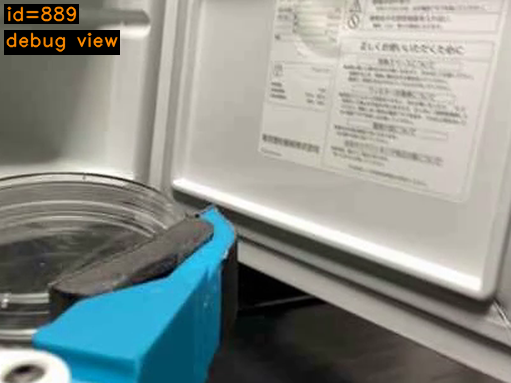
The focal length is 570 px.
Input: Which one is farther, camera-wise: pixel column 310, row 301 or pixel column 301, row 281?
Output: pixel column 310, row 301
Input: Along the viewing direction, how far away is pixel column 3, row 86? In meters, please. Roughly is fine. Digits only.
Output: 0.58
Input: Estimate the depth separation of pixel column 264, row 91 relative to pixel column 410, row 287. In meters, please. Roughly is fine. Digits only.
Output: 0.06
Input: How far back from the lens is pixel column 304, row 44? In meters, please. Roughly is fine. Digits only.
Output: 0.36
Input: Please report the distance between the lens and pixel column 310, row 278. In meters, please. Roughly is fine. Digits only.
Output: 0.37
